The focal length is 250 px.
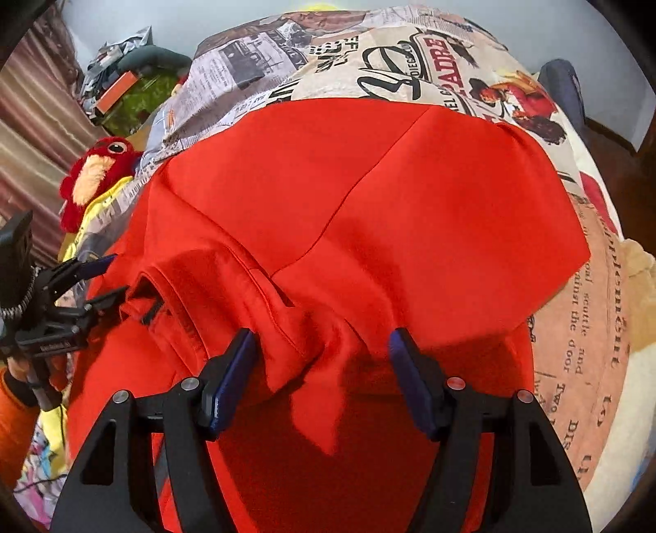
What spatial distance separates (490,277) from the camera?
10.4 cm

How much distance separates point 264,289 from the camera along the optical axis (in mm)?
130

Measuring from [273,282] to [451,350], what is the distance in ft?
0.328

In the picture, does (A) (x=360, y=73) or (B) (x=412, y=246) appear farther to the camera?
(A) (x=360, y=73)

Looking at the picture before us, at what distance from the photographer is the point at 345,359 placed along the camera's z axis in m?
0.109

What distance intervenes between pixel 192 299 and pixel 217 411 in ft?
0.247

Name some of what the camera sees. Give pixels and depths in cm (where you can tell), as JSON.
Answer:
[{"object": "red plush toy", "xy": [94, 171]}, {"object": "shirt", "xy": [369, 185], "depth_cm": 13.6}, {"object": "printed sheet", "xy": [575, 328]}, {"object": "collar", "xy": [165, 295]}]

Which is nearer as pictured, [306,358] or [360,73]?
[306,358]

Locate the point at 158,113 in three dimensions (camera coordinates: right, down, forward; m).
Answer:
(-0.377, -0.369, 0.407)

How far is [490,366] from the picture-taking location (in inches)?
4.03

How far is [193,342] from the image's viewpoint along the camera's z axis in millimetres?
117

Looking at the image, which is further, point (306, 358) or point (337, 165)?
point (337, 165)

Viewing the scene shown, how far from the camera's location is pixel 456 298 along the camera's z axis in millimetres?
108

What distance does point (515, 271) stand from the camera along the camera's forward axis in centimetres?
10.0

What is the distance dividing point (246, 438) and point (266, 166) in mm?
173

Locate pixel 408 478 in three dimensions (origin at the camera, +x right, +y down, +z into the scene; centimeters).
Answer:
(4.0, 9.5, 8.1)

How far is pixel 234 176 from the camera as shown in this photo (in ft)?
0.588

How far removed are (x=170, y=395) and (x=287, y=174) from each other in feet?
0.483
